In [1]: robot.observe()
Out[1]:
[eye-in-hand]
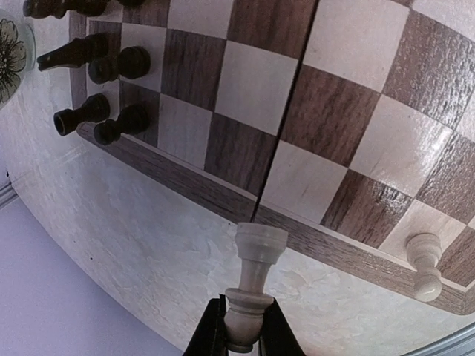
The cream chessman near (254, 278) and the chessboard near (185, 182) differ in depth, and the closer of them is the cream chessman.
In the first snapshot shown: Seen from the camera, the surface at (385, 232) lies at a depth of 3.8 inches.
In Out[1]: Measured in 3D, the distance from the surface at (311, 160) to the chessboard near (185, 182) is 2.6 inches.
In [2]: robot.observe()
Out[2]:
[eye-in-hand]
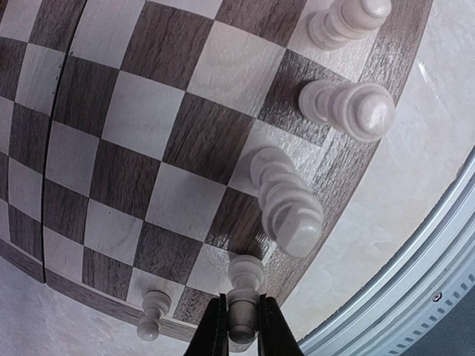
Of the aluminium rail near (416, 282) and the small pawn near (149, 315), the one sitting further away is the aluminium rail.
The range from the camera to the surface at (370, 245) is 6.0 inches.
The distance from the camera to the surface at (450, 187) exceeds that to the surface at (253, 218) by 0.9 inches.
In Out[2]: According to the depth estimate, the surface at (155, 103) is 3.9 inches from the camera.
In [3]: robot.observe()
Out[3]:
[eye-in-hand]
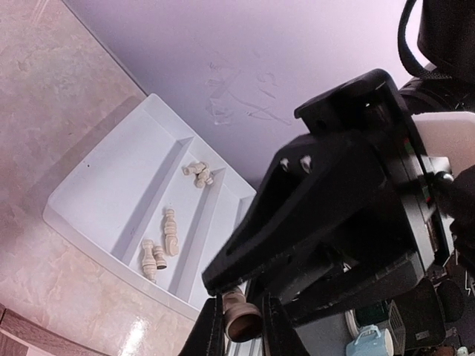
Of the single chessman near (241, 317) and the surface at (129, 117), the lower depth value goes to the single chessman near (241, 317).
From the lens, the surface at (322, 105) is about 4.1 inches away.
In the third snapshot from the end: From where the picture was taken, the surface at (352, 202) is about 3.9 inches away.
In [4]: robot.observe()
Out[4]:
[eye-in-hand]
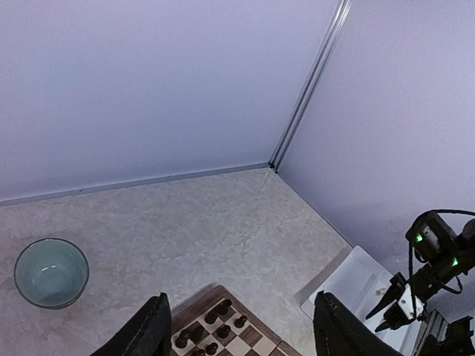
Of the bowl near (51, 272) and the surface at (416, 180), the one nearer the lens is the bowl near (51, 272).
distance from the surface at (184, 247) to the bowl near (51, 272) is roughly 10.2 inches
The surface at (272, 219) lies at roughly 26.2 inches from the camera.
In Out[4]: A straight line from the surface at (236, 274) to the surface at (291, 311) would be 5.1 inches long.
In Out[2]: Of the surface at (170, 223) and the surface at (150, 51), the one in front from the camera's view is the surface at (150, 51).
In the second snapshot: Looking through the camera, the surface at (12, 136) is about 4.0 inches away.
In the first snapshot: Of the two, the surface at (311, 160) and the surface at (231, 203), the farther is the surface at (231, 203).
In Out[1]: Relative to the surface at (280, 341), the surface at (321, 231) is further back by 2.0 inches.
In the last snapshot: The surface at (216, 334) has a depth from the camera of 13.7 inches.
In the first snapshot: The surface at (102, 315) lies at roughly 17.1 inches from the camera.
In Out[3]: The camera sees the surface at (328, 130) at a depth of 4.3 inches.
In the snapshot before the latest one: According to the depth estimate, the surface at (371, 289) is 3.6 inches from the camera.
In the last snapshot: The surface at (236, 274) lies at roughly 19.1 inches from the camera.
